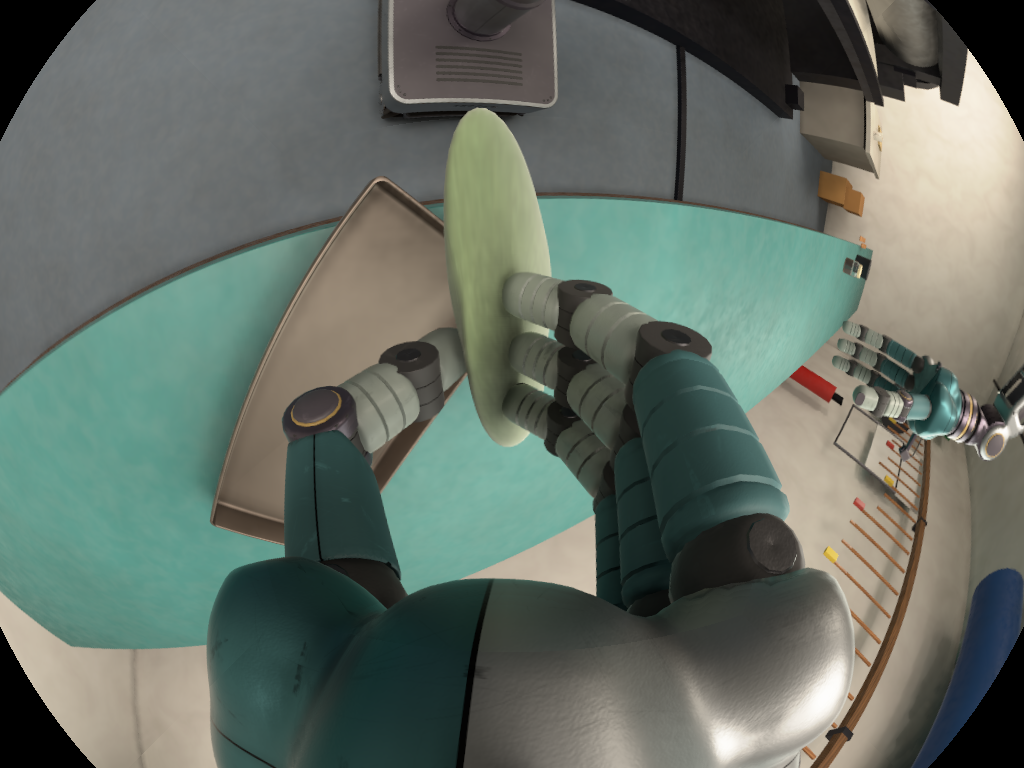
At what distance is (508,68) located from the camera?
707 millimetres

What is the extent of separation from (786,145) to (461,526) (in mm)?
3807

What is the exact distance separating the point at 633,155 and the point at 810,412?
284.2 cm

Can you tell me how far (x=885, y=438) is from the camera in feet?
5.795

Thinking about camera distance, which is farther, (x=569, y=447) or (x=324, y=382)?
(x=324, y=382)

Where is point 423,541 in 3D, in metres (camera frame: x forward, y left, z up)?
(0.619, 0.177, -0.316)

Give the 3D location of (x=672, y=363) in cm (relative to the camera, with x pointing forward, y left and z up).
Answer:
(9.6, -4.9, 0.6)

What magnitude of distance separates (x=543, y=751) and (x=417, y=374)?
5.92 inches

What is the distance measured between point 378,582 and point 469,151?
15.9 cm

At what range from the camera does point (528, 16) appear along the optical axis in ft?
2.004

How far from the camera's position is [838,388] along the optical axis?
2656 millimetres

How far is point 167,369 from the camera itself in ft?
0.832

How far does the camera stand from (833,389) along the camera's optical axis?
220.2 centimetres

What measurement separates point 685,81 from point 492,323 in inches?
84.25

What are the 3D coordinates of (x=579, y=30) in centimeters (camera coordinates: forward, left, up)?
(88.2, -29.1, 152.5)

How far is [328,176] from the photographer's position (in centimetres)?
87.2

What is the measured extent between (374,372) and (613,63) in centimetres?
179.2

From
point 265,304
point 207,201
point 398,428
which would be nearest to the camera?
point 398,428

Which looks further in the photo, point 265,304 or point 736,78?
point 736,78

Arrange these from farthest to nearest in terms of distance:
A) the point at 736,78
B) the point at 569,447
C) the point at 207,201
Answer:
the point at 736,78 → the point at 207,201 → the point at 569,447

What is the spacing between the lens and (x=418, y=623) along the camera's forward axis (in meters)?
0.034

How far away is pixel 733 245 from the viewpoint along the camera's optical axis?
63.2 centimetres

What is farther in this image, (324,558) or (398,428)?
(398,428)
